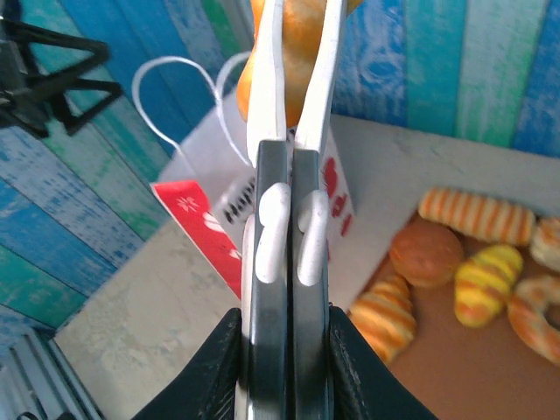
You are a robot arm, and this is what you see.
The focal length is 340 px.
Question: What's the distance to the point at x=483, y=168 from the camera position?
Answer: 56.5cm

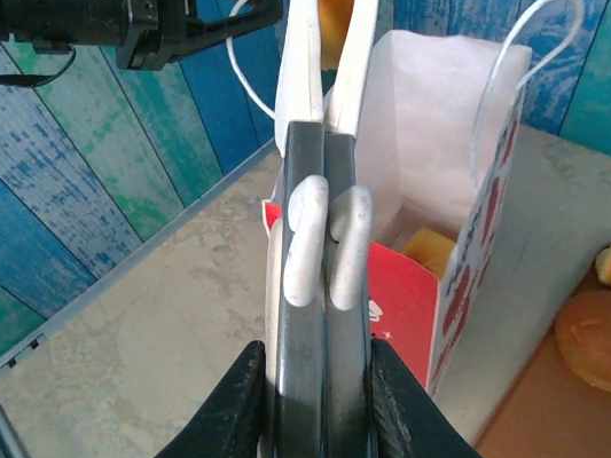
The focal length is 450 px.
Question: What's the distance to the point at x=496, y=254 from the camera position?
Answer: 51.3cm

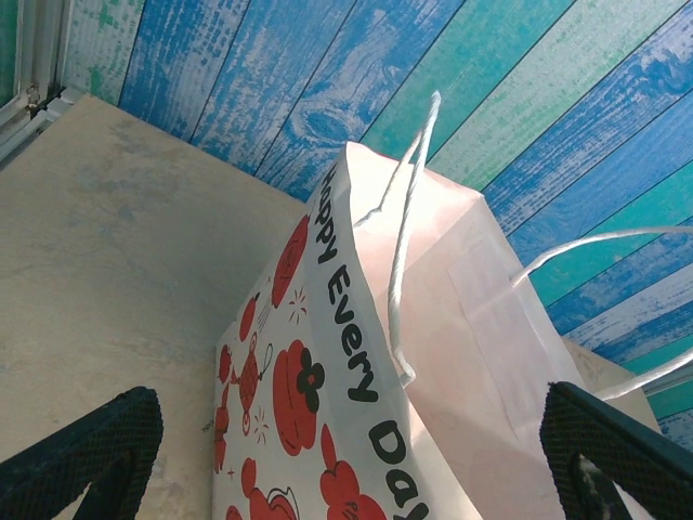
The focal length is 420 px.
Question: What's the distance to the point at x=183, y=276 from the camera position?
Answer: 43.5cm

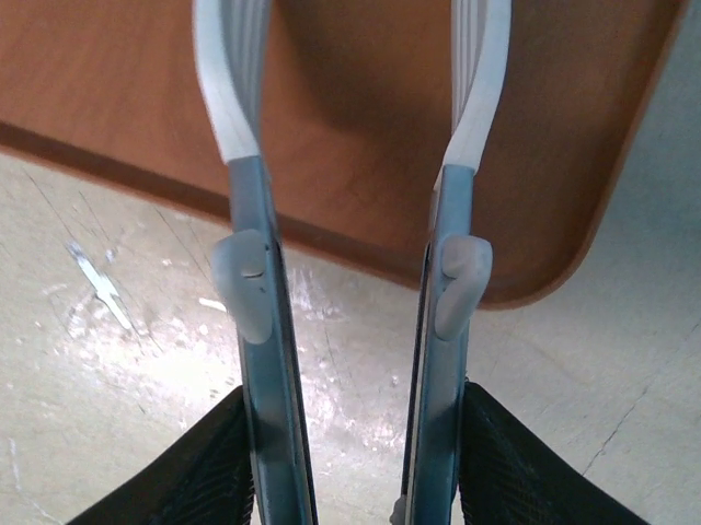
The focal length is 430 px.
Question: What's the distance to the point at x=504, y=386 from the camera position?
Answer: 16.8cm

